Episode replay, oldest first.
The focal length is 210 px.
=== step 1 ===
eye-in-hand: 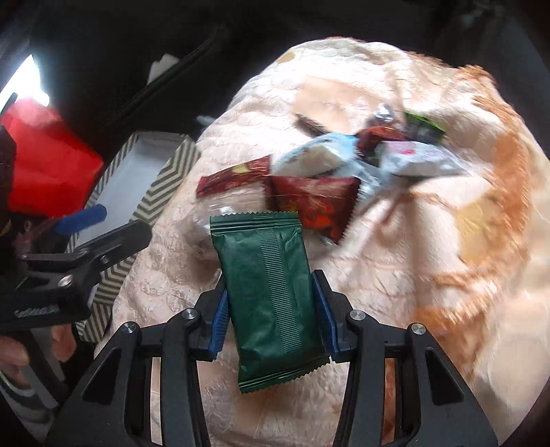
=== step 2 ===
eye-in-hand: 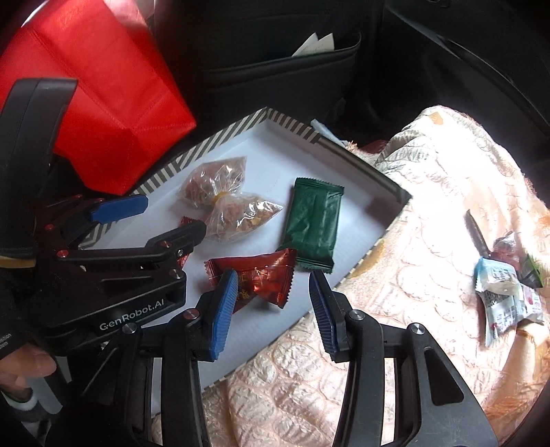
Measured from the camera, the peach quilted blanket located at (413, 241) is 17.3 centimetres away.
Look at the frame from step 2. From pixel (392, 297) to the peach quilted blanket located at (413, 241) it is 6.2 centimetres.
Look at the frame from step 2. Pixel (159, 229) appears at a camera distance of 22.3 centimetres.
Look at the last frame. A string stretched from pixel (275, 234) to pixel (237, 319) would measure 8.6 centimetres.
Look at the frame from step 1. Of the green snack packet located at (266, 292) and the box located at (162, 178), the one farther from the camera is the box.
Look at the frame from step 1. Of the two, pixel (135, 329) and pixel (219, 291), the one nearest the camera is pixel (135, 329).
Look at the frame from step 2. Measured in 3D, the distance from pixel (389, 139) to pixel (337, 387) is 70.4 centimetres.
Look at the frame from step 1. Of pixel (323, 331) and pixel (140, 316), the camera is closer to pixel (323, 331).
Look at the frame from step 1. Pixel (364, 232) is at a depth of 13.3 centimetres.
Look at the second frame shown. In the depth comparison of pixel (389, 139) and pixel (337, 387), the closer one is pixel (337, 387).
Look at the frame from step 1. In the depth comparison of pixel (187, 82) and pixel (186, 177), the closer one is pixel (186, 177).
